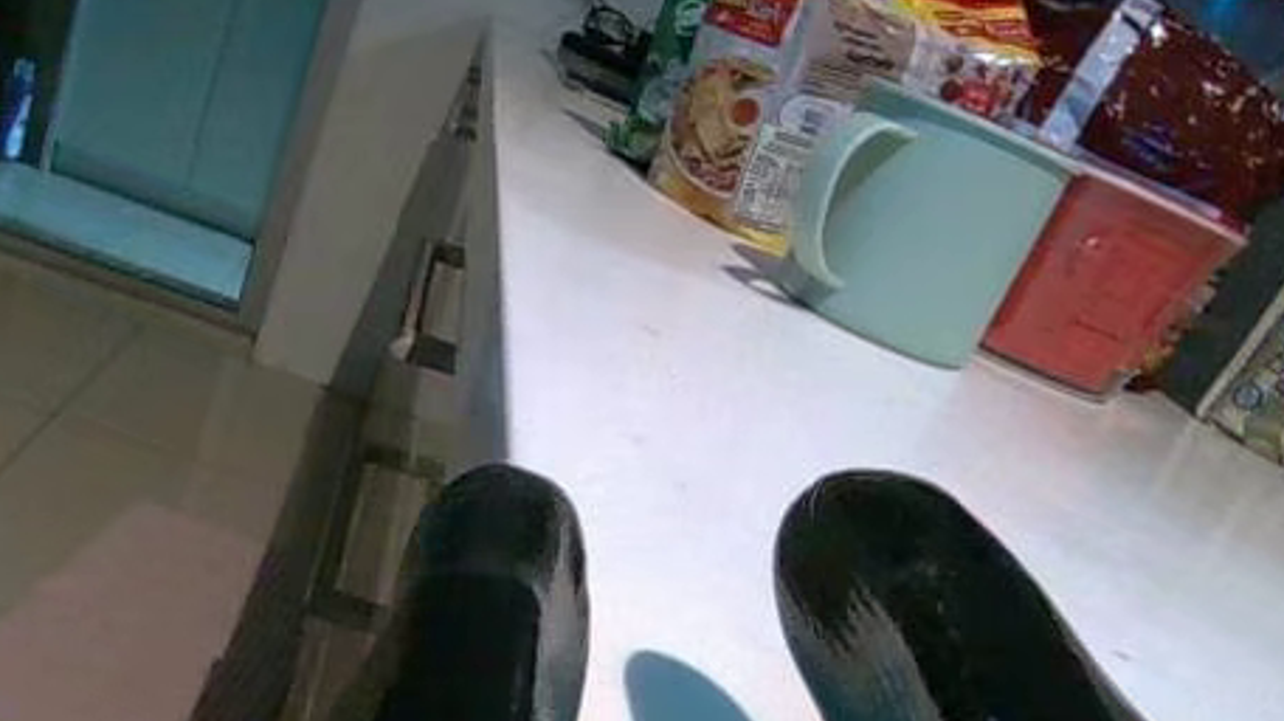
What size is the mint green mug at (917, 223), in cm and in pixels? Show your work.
Physical size ≈ 8.1 cm
Endpoints: (867, 337), (967, 114)
Apparent size = √((967 - 867)² + (337 - 114)²) = 244 px
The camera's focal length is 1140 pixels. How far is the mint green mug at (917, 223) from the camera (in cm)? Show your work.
Depth = focal length × physical size / apparent size = 1140 × 8.1 / 244 = 37.8 cm
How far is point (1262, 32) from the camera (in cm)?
60.1
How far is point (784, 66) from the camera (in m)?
0.501
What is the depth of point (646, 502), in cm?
19.4
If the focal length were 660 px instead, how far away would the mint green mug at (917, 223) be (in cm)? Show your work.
Depth = focal length × physical size / apparent size = 660 × 8.1 / 244 = 21.9 cm
